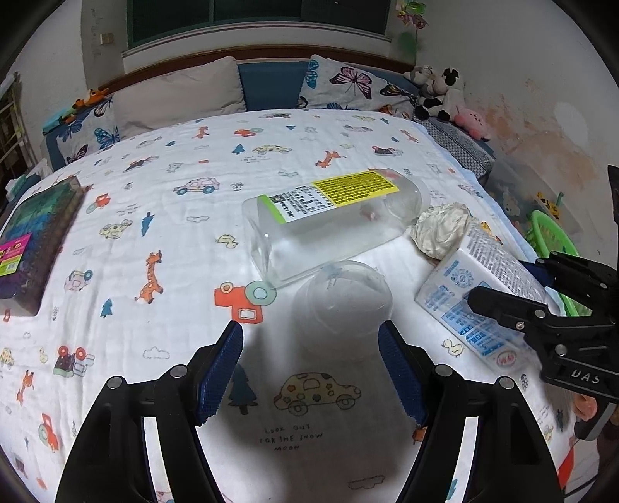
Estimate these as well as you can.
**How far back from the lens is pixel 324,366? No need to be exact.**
14cm

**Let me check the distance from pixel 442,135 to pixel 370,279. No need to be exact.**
116cm

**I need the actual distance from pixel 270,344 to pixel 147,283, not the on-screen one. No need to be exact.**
11cm

